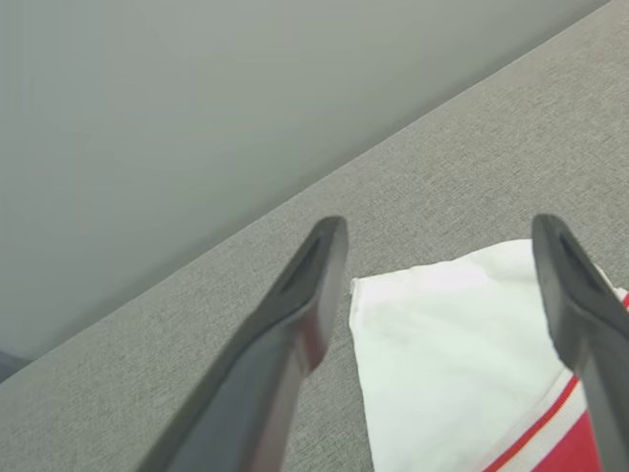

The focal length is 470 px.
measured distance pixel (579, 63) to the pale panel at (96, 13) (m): 0.391
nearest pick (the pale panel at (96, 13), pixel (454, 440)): pixel (454, 440)
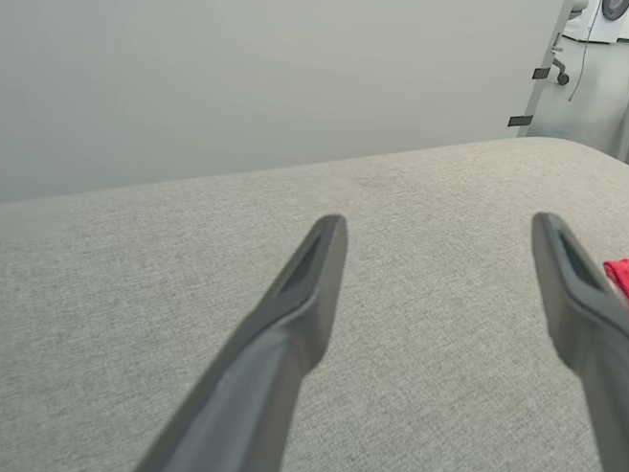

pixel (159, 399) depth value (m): 0.211
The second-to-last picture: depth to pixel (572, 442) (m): 0.189
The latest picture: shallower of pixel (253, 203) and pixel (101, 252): pixel (101, 252)
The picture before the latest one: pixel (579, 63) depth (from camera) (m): 0.324
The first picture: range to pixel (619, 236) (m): 0.229
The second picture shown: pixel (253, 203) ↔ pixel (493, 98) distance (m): 0.582
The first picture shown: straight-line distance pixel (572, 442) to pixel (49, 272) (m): 0.551
